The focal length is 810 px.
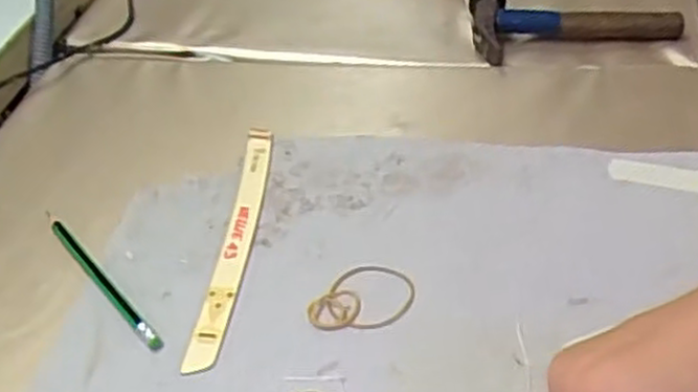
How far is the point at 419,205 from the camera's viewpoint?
0.501 metres

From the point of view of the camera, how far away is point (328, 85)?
0.624m

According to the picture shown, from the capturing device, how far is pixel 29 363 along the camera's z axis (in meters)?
0.433

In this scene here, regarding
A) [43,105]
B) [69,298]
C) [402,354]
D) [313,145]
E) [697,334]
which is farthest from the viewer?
[43,105]

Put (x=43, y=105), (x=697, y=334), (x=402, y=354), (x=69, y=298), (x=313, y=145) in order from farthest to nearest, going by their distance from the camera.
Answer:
(x=43, y=105) → (x=313, y=145) → (x=69, y=298) → (x=402, y=354) → (x=697, y=334)

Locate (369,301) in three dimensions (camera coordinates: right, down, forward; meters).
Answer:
(0.012, 0.059, 0.450)

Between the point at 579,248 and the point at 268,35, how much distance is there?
0.332 m

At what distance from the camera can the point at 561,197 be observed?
501mm

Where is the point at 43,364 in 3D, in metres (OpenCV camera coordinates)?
(-0.165, 0.090, 0.430)

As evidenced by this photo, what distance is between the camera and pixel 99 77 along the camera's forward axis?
0.659 m

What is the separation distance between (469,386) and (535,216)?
0.428 ft

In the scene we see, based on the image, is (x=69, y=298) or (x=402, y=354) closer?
(x=402, y=354)

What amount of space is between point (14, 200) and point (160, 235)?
0.118m

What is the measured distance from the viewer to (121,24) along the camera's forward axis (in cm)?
68.4

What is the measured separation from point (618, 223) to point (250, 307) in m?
0.222

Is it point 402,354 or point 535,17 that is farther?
point 535,17

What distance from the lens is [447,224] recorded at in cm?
48.8

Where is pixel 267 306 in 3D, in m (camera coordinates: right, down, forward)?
(-0.046, 0.062, 0.452)

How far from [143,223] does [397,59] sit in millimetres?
248

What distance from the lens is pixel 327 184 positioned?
528mm

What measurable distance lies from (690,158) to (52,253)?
0.402 meters

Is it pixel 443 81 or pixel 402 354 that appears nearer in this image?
pixel 402 354

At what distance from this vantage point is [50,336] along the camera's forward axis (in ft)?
1.461
